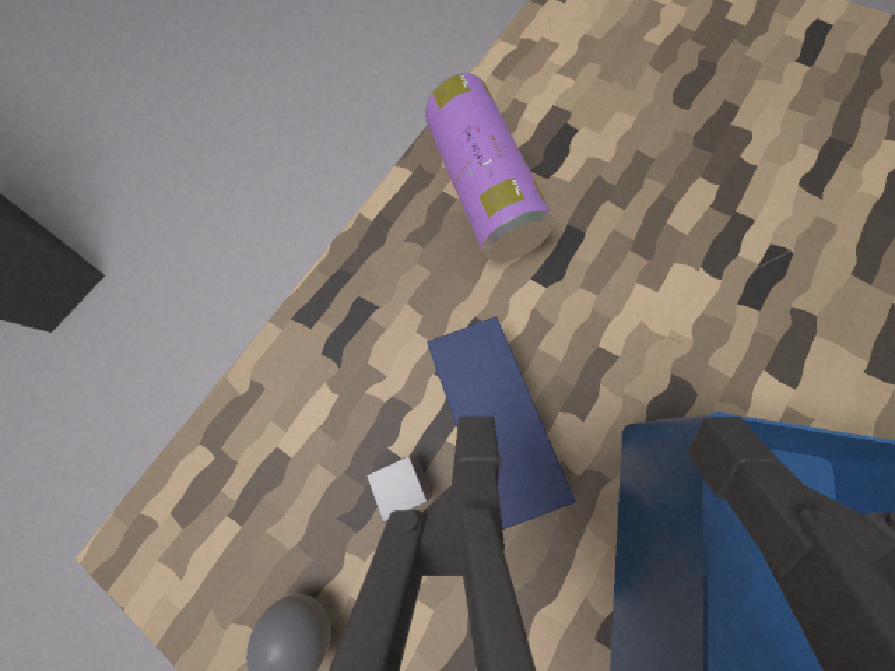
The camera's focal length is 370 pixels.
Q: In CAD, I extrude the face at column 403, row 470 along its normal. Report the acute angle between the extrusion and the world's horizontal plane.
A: 90 deg.
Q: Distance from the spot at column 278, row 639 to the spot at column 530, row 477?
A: 15.5 cm.
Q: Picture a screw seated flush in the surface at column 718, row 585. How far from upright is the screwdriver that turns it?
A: 0 deg.
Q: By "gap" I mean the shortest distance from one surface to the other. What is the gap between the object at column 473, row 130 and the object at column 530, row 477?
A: 4.7 cm.
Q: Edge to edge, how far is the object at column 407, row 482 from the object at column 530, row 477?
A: 3.0 cm.
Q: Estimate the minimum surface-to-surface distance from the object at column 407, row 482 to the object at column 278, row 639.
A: 5.9 cm.
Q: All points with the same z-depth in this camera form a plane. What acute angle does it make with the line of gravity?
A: 73 deg.
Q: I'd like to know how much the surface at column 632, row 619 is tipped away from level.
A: 90 deg.
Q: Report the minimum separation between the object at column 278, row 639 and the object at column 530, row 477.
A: 10.7 cm.
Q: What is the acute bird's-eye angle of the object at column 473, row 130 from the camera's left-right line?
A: 71 deg.
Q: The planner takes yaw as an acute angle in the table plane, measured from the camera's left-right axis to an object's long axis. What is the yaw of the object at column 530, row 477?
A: 70 deg.
